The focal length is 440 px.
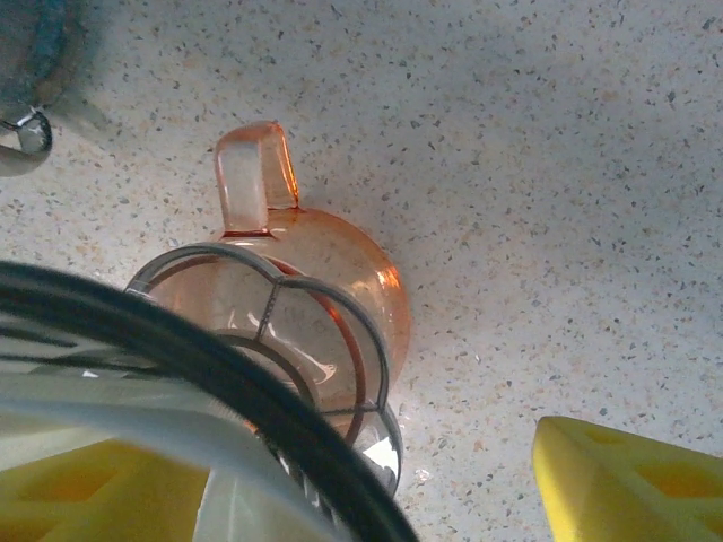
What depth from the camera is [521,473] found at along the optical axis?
0.214 meters

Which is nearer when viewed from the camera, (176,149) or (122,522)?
(122,522)

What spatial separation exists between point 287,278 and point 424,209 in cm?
10.3

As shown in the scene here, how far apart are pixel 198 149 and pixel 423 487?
0.639 feet

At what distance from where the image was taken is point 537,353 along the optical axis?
206 mm

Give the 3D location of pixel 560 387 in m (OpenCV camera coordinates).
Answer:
(0.093, 0.053, 0.208)

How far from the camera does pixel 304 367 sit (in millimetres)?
116

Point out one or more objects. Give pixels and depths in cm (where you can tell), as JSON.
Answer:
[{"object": "speckled table", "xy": [542, 171], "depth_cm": 19.6}, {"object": "translucent orange handled jug", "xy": [362, 282]}]

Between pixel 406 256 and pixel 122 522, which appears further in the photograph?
pixel 406 256

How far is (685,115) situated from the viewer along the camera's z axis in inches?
7.46

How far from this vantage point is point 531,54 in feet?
0.624

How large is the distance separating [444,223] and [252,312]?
113 millimetres

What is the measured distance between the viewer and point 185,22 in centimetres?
19.7

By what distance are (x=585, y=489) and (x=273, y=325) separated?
0.077 m

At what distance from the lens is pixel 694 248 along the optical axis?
0.196 m

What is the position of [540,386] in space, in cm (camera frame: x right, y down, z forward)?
(8.4, 5.3, 20.8)

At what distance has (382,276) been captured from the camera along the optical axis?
0.199 m
